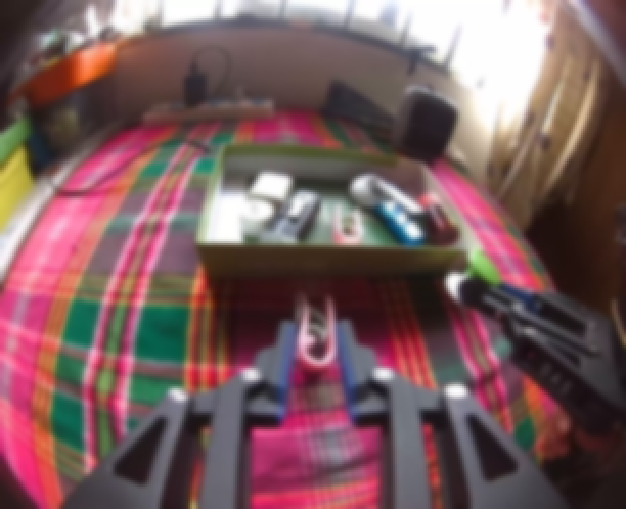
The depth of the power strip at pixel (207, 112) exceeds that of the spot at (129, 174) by 5 inches.
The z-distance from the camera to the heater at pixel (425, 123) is 13 inches.
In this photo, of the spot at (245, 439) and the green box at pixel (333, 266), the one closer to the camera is the spot at (245, 439).
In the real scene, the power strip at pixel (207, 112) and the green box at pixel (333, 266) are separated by 15 inches, point to point.
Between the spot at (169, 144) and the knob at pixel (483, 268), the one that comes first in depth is the knob at pixel (483, 268).
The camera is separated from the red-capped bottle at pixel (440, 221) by 8 inches.
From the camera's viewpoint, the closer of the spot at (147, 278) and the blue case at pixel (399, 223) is the spot at (147, 278).
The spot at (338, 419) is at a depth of 5 inches.
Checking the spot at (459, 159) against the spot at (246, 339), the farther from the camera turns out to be the spot at (459, 159).
